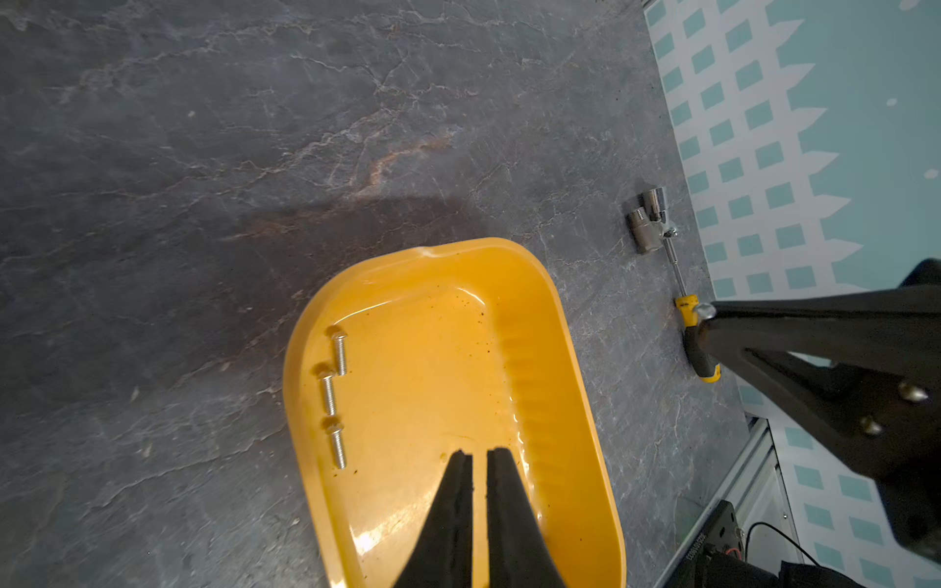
Q1. Give the lateral move that would center the gripper on the screw at x=334, y=429. Roughly is fine. Spell it out.
A1. Seventy-nine millimetres to the left

Q2. From the tips of the fingers, how far forward along the approach axis is the screw at x=334, y=429? Roughly is fine. Spell it out.
A2. Seventy millimetres

